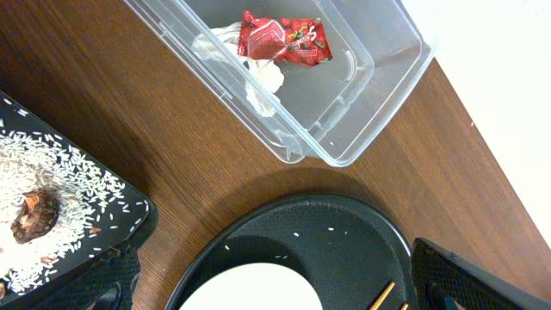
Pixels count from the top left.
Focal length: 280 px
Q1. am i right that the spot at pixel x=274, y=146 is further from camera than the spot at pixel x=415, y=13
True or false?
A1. False

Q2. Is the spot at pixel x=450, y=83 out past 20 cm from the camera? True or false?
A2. True

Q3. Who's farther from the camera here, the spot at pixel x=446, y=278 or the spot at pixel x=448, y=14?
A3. The spot at pixel x=448, y=14

